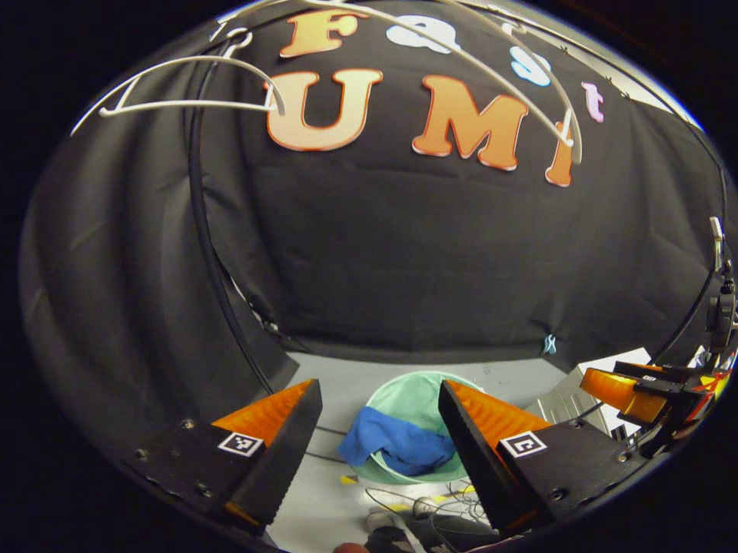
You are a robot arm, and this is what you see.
Q1. Point to a blue garment.
A1. (397, 447)

Q2. Give a pixel on the round green laundry hamper, and its distance along the optical axis in millimeters.
A2. (409, 394), 674 mm

